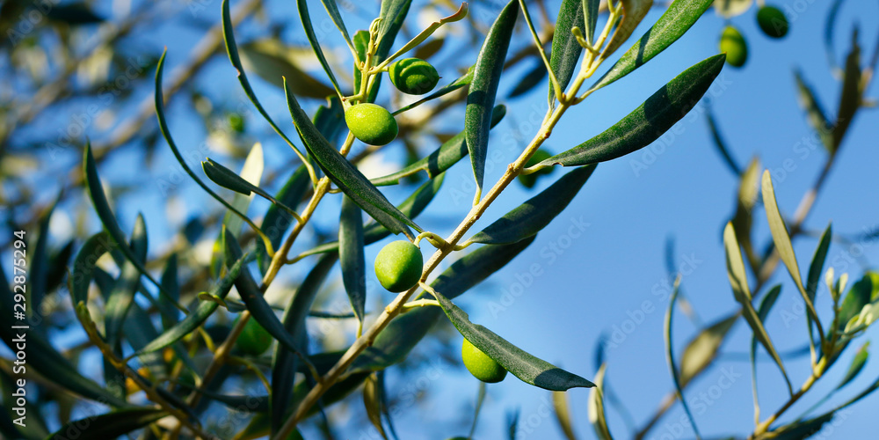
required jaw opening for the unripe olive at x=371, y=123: 1.1 cm
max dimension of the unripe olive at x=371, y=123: 1.5 cm
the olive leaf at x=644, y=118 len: 5.6 cm
